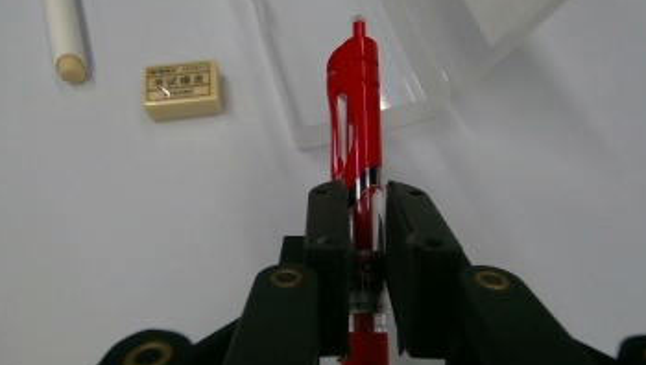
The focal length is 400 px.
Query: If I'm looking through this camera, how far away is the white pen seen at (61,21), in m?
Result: 0.188 m
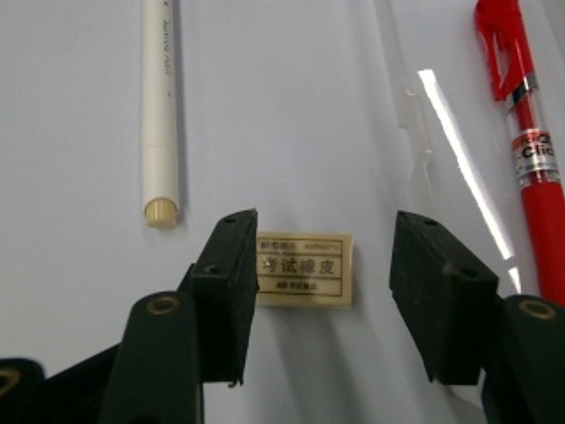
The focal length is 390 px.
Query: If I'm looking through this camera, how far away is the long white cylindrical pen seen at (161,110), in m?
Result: 0.147 m
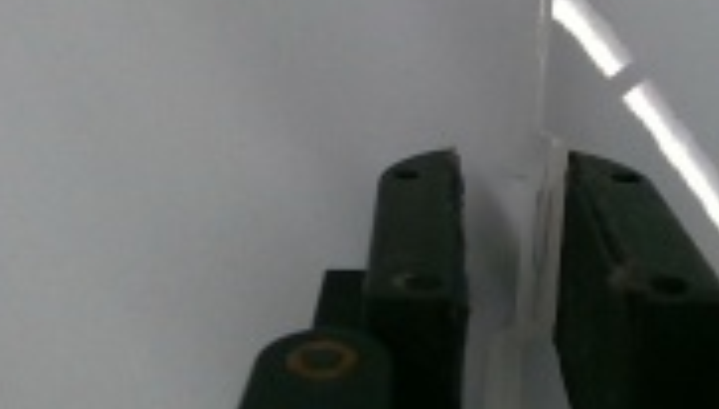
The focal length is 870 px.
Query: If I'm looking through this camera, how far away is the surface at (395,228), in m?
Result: 0.081 m
